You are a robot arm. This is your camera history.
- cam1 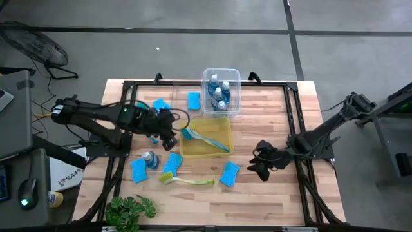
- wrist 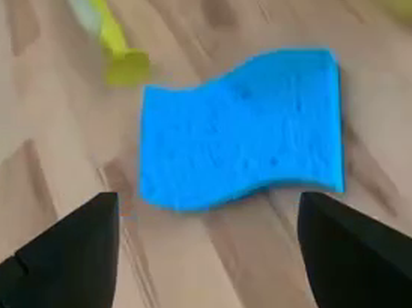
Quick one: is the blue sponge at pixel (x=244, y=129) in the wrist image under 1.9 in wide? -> nope
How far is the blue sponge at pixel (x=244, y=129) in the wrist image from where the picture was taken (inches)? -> 9.6 in
